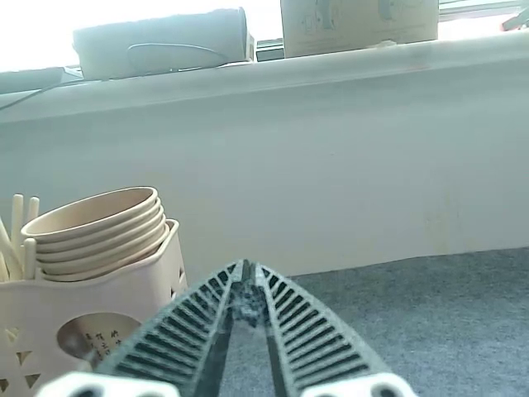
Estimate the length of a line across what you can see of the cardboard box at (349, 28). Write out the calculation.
Physical span ≈ 18.2 cm
Endpoints: (283, 28), (436, 28)
Span in the image = 436 - 283 = 153 px
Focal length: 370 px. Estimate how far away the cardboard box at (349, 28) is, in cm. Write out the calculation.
Depth = focal length · physical span / span in the image = 370 · 18.2 / 153 = 44.0 cm
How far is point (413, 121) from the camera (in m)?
0.446
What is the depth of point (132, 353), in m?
0.085
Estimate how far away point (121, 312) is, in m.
0.201
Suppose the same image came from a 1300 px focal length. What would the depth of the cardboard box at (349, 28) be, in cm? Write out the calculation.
Depth = focal length · physical span / span in the image = 1300 · 18.2 / 153 = 154.6 cm
